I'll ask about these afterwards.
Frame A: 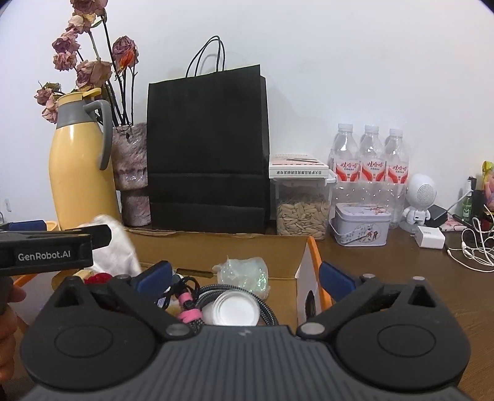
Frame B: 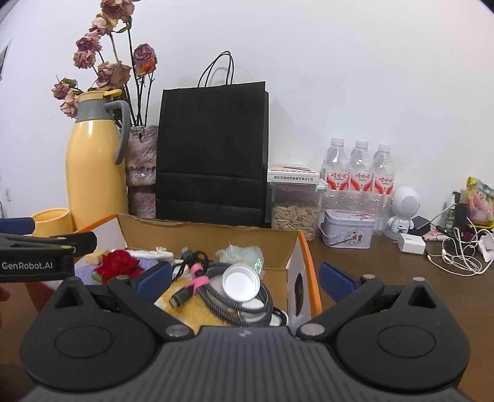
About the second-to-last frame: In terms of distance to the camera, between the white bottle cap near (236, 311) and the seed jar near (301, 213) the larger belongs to the seed jar.
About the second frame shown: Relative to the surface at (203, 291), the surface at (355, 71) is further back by 27.4 centimetres.
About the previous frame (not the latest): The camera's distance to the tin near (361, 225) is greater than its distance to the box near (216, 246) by 7.3 centimetres.
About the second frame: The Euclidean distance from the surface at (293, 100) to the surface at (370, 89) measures 21.0 centimetres.
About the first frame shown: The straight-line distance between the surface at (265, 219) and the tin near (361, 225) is 18.3 centimetres.
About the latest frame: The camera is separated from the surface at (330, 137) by 53.2 centimetres.
